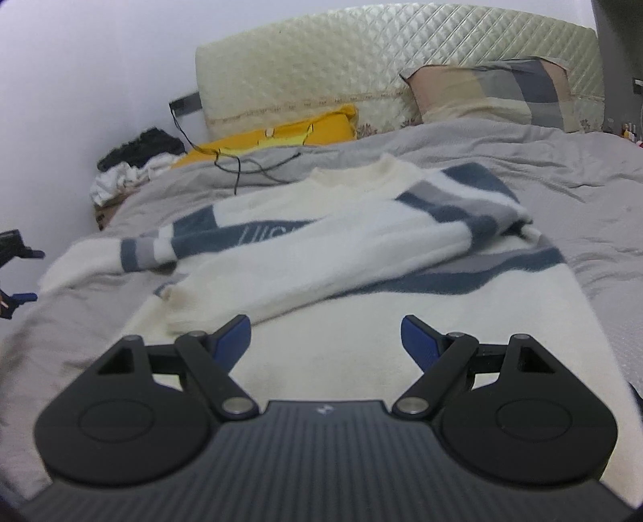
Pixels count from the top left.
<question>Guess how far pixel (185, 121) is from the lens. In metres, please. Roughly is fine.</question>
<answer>1.16 m</answer>
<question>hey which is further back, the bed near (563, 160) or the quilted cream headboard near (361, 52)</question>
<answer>The quilted cream headboard</answer>
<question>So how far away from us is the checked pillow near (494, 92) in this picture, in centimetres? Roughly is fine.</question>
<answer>77 cm</answer>
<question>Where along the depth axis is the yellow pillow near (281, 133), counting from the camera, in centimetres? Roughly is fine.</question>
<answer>91 cm</answer>
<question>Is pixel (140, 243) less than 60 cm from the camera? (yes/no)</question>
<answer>Yes</answer>
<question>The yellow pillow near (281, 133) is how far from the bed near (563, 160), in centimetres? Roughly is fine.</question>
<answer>83 cm</answer>
